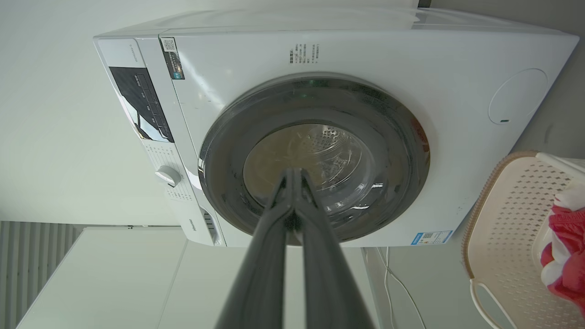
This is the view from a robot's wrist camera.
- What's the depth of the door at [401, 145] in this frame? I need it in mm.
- 432 millimetres
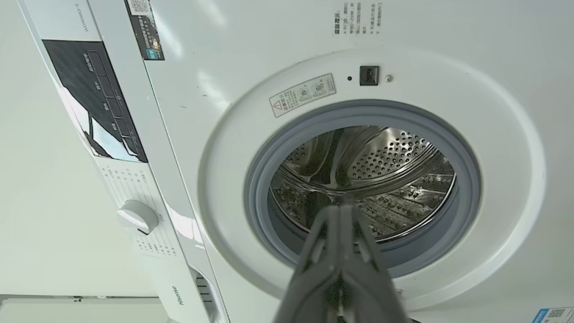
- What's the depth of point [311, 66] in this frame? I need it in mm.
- 415 millimetres
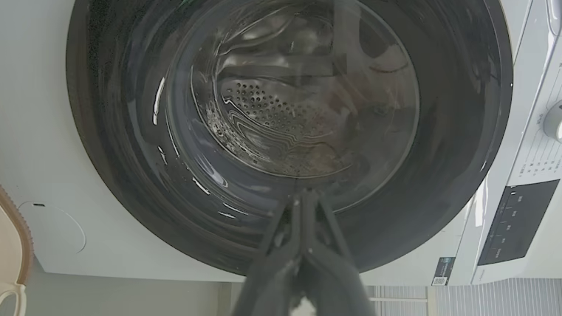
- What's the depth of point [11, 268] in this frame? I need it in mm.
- 459 millimetres
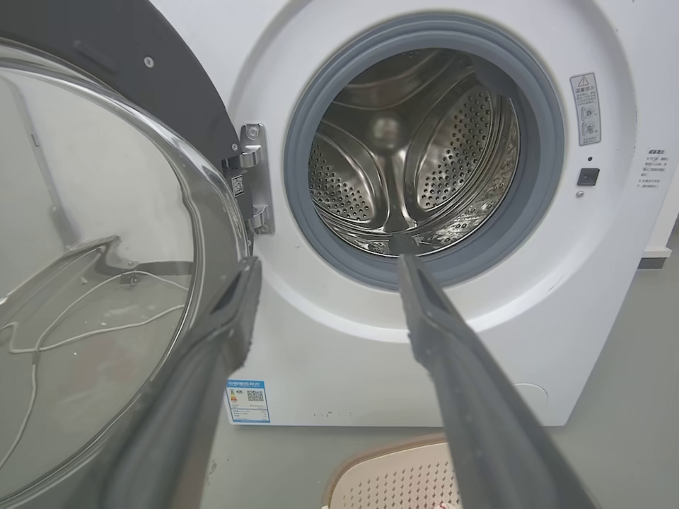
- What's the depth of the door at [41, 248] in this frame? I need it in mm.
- 218 millimetres
